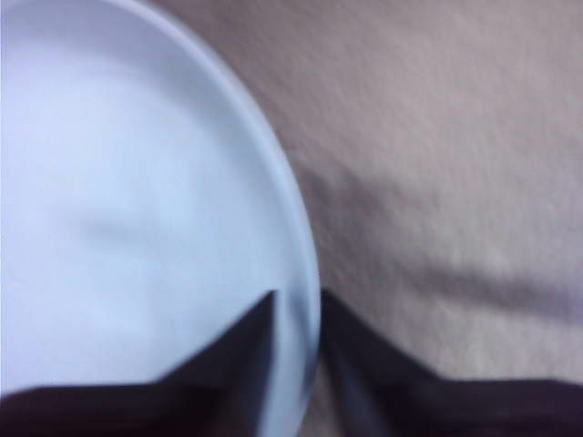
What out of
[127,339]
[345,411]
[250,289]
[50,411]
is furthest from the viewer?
[127,339]

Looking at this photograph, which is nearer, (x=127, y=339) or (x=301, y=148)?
(x=301, y=148)

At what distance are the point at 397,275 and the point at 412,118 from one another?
49 mm

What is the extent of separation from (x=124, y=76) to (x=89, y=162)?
3.8 centimetres

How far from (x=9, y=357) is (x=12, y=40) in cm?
13.8

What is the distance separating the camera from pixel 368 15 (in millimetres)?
124

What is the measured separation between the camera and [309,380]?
12.7 centimetres

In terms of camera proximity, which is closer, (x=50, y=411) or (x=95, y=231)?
(x=50, y=411)

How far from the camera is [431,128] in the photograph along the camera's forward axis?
12.3 cm

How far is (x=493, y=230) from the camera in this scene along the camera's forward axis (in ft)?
0.40

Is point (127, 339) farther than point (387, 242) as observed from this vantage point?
Yes

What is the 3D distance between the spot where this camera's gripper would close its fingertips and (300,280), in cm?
0.8

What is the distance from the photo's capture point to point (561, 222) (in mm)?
115

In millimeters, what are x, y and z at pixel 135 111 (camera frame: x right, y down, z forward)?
(-62, -41, 157)

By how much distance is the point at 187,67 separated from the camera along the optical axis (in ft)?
0.47

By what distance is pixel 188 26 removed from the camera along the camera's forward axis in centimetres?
14.4

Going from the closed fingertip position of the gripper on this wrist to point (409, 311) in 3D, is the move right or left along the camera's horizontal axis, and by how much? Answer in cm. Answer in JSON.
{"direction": "right", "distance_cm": 3.6}

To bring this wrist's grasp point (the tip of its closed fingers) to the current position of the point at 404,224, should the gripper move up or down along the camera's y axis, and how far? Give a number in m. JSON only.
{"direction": "up", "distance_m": 0.025}

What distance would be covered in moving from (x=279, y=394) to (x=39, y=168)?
13.4 cm

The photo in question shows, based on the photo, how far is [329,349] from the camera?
10.7 cm

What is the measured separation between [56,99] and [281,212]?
10.5 cm

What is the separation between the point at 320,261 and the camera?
0.14 metres

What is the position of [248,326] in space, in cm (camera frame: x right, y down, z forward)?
(-1.2, 2.7, 10.3)

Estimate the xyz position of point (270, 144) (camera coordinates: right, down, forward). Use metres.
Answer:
(-0.010, -0.025, 0.140)

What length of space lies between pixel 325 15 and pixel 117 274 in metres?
0.13

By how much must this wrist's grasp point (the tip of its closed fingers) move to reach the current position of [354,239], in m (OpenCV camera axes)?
(0.019, -0.020, 0.003)

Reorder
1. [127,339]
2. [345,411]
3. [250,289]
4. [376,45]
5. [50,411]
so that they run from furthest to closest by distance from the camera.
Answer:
[127,339] → [250,289] → [376,45] → [345,411] → [50,411]
